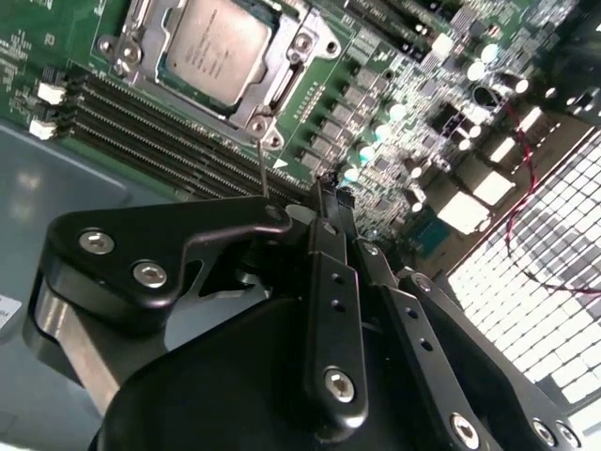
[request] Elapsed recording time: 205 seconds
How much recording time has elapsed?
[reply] 205 seconds
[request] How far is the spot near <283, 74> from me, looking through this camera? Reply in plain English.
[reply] 7.1 in.
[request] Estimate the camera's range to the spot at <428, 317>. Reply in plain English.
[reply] 4.2 in.
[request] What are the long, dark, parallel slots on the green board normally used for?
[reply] They are normally used to hold a computer's memory modules.
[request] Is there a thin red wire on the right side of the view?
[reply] Yes, a thin red wire runs down the right side.
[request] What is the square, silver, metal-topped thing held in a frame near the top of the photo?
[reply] A computer processor (CPU)
